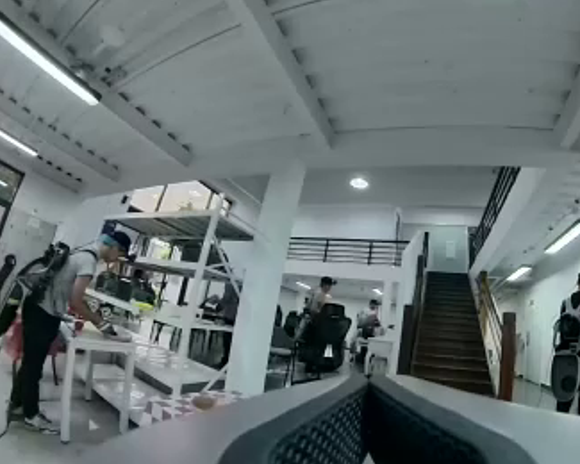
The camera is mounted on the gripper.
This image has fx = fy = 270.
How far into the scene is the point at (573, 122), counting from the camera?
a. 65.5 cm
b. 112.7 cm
b.

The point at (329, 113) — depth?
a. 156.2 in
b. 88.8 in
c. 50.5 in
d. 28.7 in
b.

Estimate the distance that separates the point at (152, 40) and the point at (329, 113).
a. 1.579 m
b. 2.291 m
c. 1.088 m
a.

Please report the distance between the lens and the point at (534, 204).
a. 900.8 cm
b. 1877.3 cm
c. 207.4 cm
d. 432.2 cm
c.

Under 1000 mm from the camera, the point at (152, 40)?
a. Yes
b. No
b.

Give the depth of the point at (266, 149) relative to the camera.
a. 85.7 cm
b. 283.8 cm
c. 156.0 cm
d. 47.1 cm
b.

